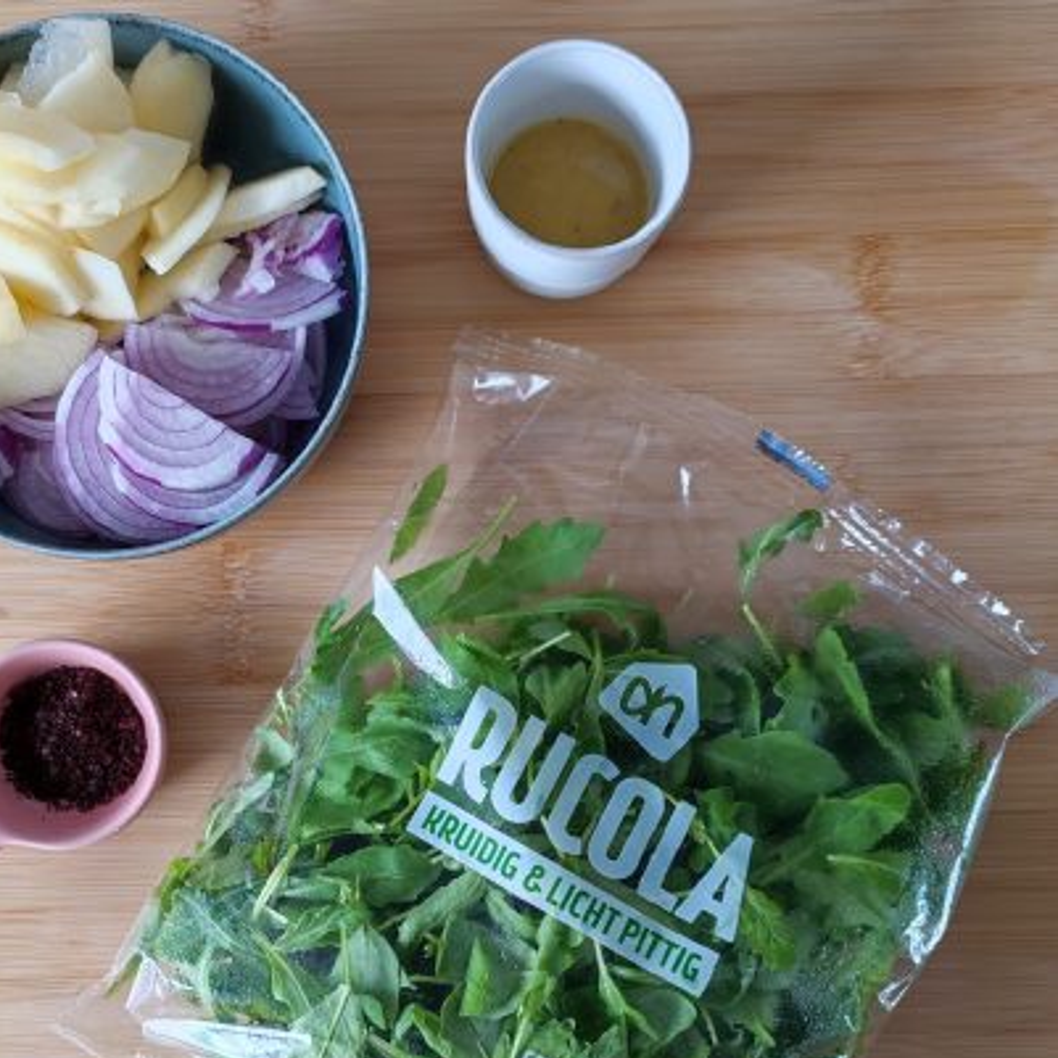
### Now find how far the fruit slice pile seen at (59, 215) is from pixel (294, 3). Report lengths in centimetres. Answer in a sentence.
That's roughly 10.8 centimetres.

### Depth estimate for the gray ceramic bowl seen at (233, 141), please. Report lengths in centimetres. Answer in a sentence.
I'd estimate 65.2 centimetres.

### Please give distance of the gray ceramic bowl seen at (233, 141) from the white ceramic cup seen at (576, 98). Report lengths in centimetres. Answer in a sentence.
That's roughly 10.0 centimetres.

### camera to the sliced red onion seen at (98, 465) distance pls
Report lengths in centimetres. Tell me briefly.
Estimated at 63.4 centimetres.

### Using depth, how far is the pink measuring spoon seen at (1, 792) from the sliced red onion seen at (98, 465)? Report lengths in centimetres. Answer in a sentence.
I get 9.9 centimetres.

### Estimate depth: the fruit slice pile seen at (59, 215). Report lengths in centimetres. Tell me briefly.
Looks like 61.1 centimetres.

